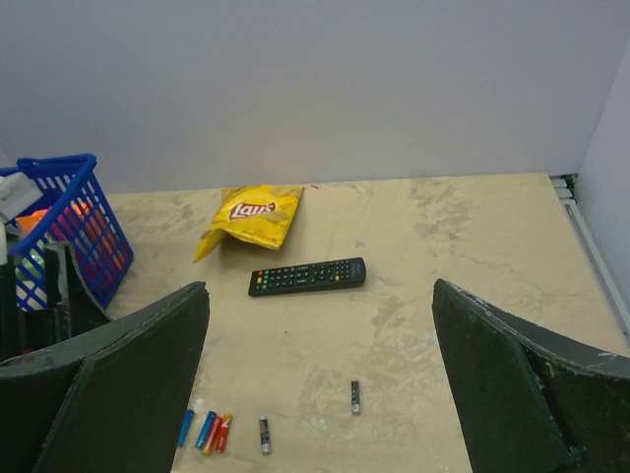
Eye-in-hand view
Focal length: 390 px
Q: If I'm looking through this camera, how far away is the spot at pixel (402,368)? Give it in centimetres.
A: 49.5 cm
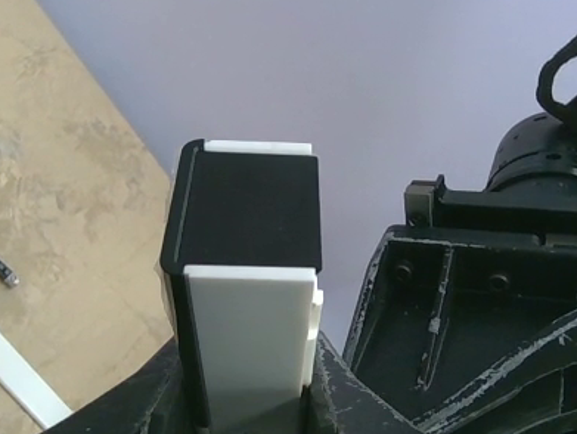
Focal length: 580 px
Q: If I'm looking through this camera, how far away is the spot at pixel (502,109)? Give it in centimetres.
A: 69.7 cm
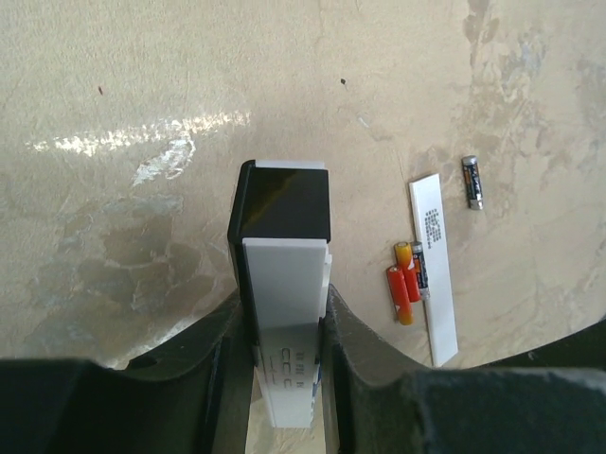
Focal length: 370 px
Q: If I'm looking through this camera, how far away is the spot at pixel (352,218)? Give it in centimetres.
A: 22.7 cm
